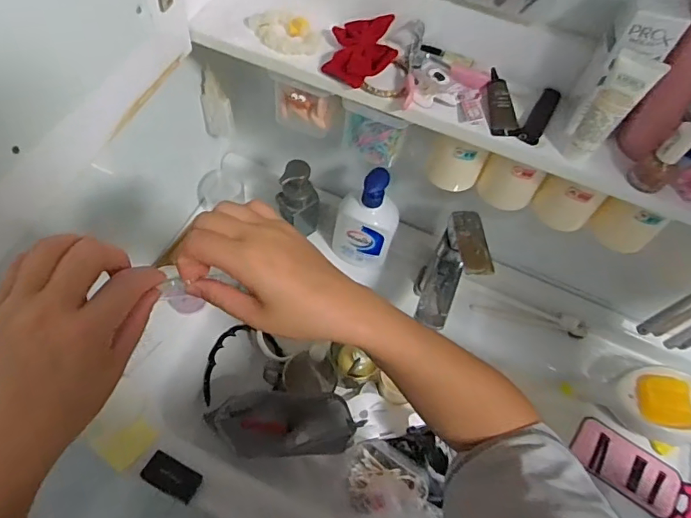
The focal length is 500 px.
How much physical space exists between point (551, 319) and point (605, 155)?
0.349 m

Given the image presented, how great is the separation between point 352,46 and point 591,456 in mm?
619

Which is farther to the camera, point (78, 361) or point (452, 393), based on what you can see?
point (452, 393)

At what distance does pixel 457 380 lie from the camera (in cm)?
38.3

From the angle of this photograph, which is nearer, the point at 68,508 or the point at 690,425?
the point at 690,425

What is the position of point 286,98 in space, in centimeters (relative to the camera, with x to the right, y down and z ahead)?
(-6.8, -18.4, 56.5)

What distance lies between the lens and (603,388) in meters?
0.725

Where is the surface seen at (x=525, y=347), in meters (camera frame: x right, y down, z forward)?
(0.268, 0.132, 0.764)

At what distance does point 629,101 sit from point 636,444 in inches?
20.11

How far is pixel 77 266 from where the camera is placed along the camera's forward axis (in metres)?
0.255

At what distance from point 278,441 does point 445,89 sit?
0.551 metres

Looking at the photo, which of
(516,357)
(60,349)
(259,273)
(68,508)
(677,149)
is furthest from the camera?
(68,508)

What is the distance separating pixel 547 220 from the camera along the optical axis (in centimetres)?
59.9

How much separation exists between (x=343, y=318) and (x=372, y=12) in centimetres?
39.0

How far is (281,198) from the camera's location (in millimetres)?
734

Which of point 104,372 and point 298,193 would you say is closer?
point 104,372

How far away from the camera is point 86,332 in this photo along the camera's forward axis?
0.819 ft

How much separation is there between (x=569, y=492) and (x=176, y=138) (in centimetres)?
75.5

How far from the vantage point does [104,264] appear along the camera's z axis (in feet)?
0.889

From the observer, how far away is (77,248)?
257 mm

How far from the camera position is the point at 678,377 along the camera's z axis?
0.696m

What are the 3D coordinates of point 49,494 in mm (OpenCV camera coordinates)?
(-755, 600, 1227)

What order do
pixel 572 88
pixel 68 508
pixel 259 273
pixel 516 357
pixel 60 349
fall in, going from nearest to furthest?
pixel 60 349
pixel 259 273
pixel 572 88
pixel 516 357
pixel 68 508
